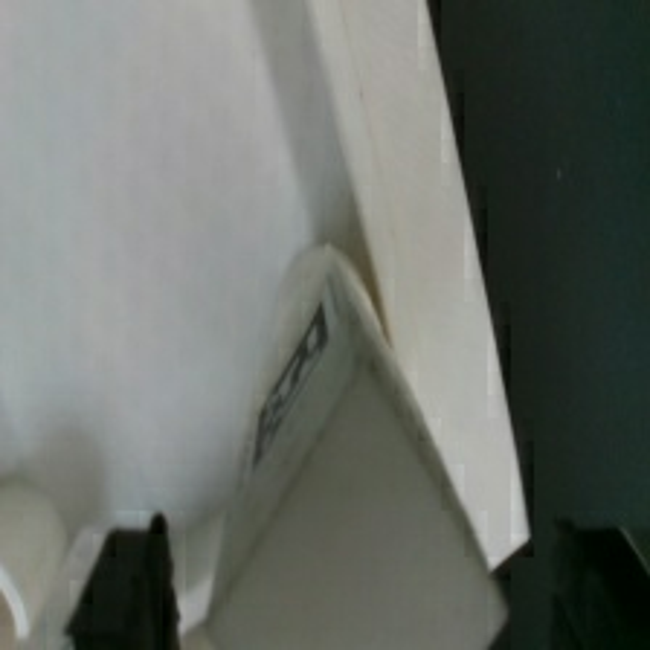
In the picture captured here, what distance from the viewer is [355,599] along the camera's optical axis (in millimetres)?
63

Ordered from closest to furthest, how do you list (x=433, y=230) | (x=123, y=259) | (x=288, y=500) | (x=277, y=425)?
1. (x=288, y=500)
2. (x=277, y=425)
3. (x=433, y=230)
4. (x=123, y=259)

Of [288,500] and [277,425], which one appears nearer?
[288,500]

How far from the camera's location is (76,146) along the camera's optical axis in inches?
5.60

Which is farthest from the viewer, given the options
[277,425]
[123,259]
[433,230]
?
[123,259]

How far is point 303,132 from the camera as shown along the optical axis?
144mm

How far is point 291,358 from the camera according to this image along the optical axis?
100mm

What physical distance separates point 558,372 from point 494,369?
0.047 m

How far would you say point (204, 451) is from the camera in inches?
6.17

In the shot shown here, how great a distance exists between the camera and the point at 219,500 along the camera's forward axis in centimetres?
15.9

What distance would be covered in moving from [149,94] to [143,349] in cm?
4.6

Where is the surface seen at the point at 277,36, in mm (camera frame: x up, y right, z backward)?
(49, -16, -140)

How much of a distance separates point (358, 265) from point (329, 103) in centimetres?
3.1

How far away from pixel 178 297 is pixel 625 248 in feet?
0.498

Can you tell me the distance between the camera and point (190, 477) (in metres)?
0.157

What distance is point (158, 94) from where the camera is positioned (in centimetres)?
14.1

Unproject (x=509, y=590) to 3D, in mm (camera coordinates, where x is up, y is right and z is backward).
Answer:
(-58, 68, -174)

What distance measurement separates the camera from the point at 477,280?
12.7cm

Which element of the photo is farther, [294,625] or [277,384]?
[277,384]

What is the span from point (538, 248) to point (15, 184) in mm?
170

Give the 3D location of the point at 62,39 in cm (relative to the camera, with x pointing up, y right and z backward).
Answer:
(4.7, -8.0, -13.8)

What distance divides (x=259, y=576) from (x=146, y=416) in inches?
4.15

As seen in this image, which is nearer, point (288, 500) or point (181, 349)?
point (288, 500)
